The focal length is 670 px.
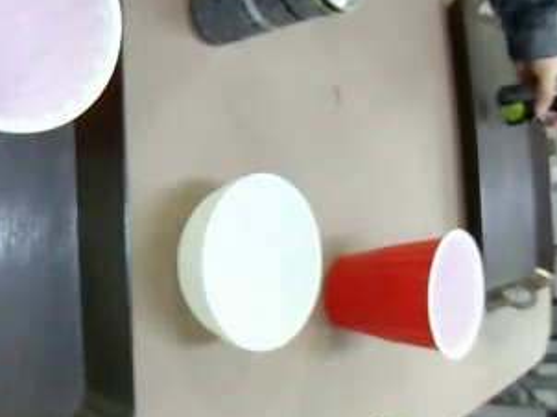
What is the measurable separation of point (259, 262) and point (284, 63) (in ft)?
0.580

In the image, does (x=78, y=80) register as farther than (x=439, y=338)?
No

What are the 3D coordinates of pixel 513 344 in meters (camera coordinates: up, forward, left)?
(-0.182, 0.874, -0.328)

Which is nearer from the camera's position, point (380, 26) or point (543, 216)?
point (380, 26)

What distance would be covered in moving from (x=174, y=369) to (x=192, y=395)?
0.088 feet

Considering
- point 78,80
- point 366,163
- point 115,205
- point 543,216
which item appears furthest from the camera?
point 543,216

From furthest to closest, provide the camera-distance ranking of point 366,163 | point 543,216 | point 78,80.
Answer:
1. point 543,216
2. point 366,163
3. point 78,80

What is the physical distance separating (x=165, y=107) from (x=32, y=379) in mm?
198

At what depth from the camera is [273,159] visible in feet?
1.718

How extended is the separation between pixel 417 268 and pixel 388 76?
0.246 m

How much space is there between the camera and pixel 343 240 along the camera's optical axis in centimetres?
59.1

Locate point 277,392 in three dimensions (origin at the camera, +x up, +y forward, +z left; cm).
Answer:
(-14.5, 51.8, -0.2)

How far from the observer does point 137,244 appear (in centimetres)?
42.2

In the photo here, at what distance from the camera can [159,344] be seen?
0.434m

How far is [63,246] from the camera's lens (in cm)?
38.5

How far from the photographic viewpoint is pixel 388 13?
0.672 metres

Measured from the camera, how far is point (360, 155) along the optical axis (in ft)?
2.033

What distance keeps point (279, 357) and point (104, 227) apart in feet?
0.660

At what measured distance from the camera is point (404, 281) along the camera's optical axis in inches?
19.41

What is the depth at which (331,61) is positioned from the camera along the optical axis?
590 millimetres

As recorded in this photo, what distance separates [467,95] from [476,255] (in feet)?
1.032

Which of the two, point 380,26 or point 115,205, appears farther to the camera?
point 380,26

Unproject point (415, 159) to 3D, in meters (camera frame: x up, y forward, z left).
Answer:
(0.050, 0.693, -0.145)
